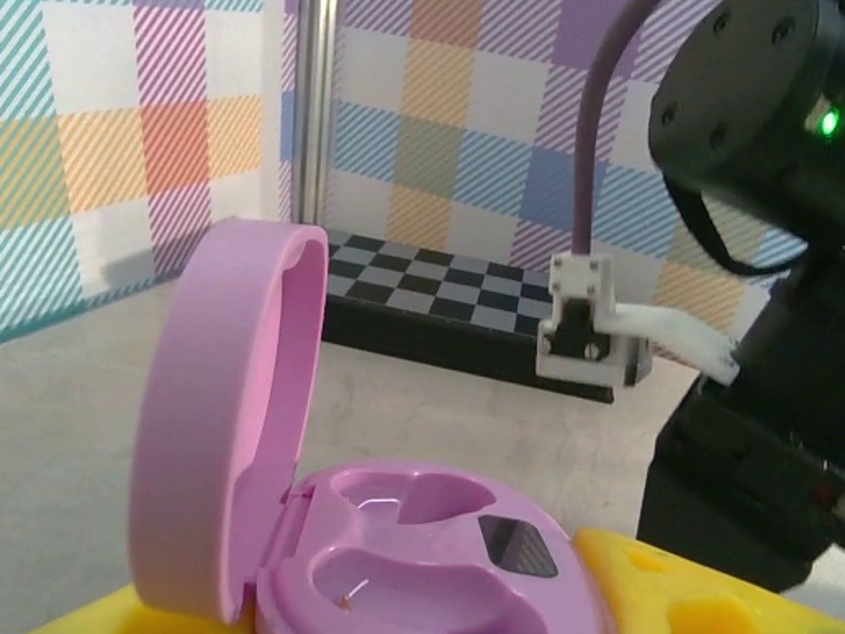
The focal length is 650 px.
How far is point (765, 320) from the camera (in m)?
0.222
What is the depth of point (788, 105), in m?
0.149
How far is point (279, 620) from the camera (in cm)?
6.1
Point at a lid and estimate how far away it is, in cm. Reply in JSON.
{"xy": [218, 444], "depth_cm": 5.3}
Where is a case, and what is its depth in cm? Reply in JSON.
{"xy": [418, 593], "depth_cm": 7.1}
